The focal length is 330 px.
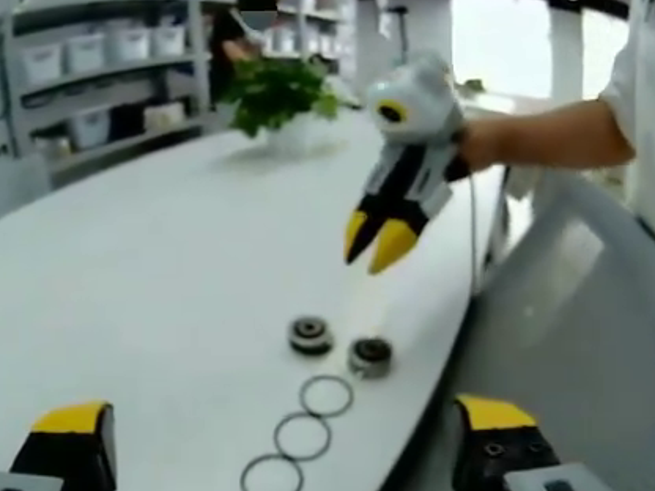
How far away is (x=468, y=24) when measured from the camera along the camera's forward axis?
396.3 centimetres

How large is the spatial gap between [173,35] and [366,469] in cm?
268.1

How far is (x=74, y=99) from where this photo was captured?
186.4 centimetres

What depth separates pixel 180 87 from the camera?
262.0 centimetres

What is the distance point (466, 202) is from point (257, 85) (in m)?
0.601

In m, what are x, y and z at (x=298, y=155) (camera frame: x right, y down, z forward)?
(-0.081, -0.267, 0.961)

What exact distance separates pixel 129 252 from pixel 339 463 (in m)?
0.455

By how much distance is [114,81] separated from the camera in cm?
209.7

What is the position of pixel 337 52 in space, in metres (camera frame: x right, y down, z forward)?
(0.216, -2.535, 3.912)

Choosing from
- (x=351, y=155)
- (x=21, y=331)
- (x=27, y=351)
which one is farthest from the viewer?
(x=351, y=155)

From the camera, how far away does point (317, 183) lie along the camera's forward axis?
0.745m

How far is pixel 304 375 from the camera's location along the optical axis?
0.943ft

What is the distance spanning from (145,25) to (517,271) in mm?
3093

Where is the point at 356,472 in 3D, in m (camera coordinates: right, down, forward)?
(0.027, 0.164, 0.204)

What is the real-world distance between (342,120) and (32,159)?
4.555ft

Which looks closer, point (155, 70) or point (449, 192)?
point (449, 192)

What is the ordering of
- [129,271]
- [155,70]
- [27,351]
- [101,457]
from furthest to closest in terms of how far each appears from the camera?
[155,70] → [129,271] → [27,351] → [101,457]

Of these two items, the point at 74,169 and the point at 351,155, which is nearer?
the point at 351,155

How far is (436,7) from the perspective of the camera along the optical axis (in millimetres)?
4092

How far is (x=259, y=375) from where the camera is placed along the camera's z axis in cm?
28.5

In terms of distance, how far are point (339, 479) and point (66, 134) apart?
2.689 m

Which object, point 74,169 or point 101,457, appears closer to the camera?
point 101,457

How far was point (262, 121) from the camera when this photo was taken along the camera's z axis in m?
0.895
